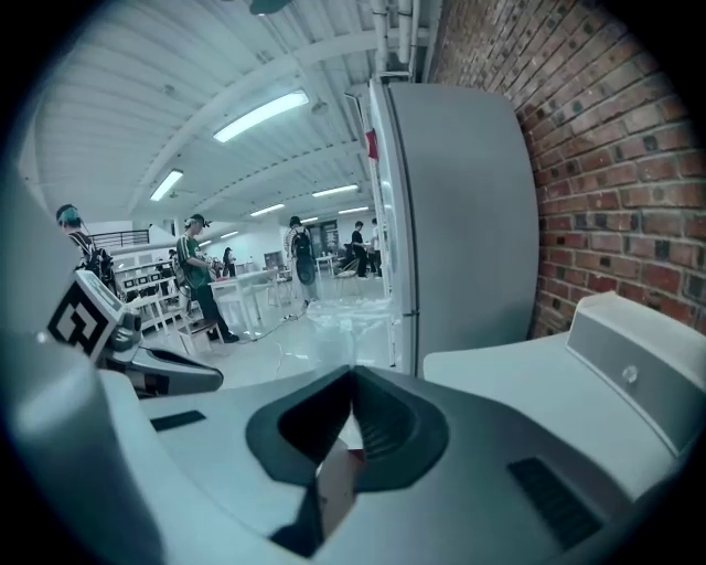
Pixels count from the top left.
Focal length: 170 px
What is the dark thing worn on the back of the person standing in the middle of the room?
A backpack
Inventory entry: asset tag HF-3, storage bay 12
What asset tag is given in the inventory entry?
HF-3
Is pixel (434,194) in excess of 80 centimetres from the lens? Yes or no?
No.
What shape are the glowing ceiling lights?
Long and rectangular
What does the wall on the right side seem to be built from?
It seems to be made of reddish bricks.
